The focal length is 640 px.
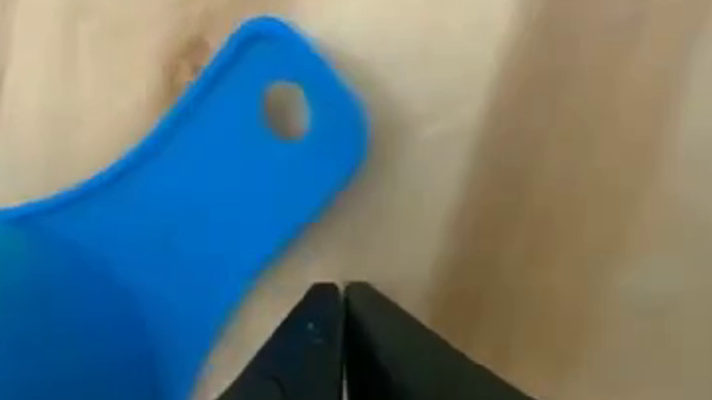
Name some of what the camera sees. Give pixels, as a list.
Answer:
- blue cup (16, 335)

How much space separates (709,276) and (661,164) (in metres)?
0.019

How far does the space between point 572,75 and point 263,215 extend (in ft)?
0.187

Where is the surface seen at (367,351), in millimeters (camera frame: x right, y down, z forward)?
(1, 19, 82)

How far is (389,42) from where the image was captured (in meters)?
0.111

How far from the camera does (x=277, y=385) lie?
68mm

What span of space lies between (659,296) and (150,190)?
9.0 cm

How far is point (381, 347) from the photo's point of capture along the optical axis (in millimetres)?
79

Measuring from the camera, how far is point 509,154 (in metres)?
0.110

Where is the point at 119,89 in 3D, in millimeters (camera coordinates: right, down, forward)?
(-47, -22, 122)

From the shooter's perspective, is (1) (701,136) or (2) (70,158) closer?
(1) (701,136)

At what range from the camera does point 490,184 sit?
0.365 ft

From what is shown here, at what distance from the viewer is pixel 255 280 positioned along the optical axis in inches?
4.70

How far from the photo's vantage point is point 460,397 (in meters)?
0.067

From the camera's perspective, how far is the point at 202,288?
0.120 meters

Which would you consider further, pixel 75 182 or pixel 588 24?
pixel 75 182
